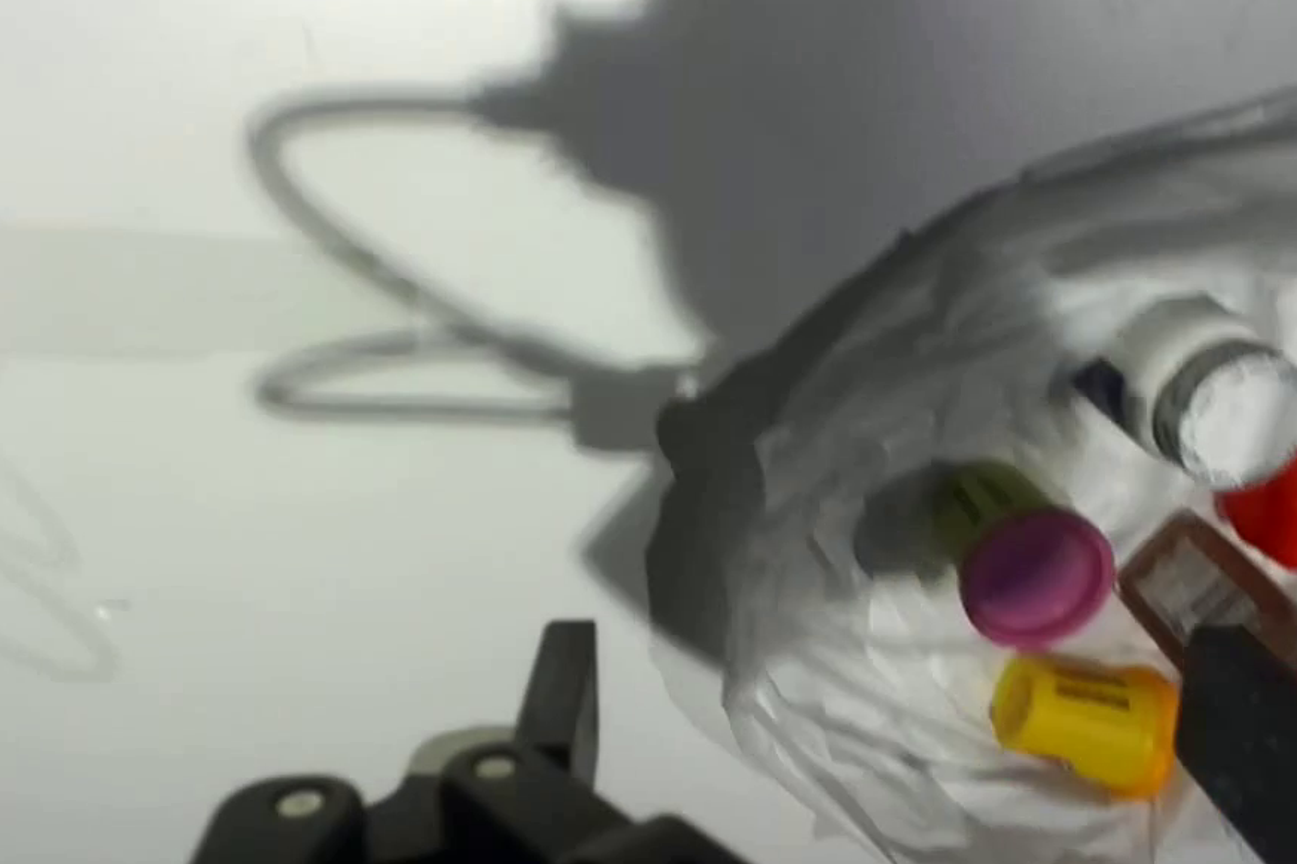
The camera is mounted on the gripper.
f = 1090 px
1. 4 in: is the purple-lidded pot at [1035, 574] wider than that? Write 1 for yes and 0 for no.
0
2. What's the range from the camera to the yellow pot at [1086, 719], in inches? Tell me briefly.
16.1 in.
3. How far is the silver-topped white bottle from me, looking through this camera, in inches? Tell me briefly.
11.8 in.
